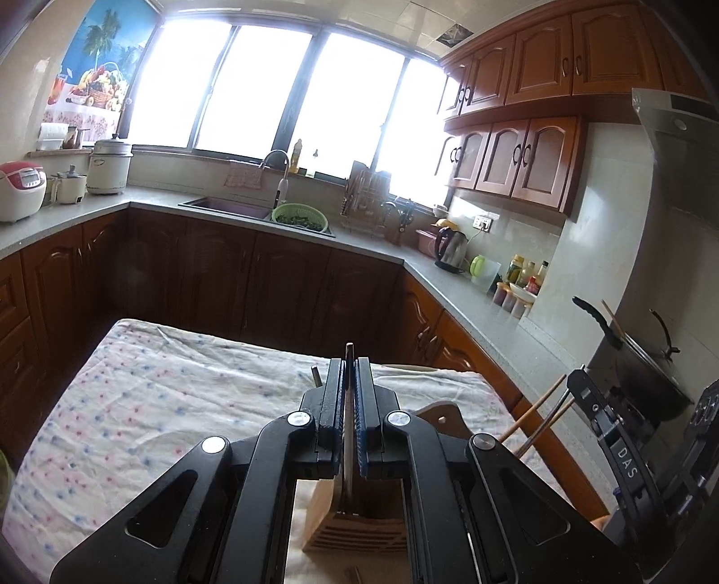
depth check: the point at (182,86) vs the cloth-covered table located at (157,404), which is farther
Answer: The point at (182,86)
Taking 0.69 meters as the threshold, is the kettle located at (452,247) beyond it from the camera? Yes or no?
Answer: Yes
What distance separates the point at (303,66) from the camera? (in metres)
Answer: 1.46 meters
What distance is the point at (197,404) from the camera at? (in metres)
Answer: 0.31 meters
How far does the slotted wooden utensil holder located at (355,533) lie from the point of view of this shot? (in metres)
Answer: 0.15 meters
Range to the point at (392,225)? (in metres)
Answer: 1.65 meters
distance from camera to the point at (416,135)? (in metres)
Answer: 1.79 meters
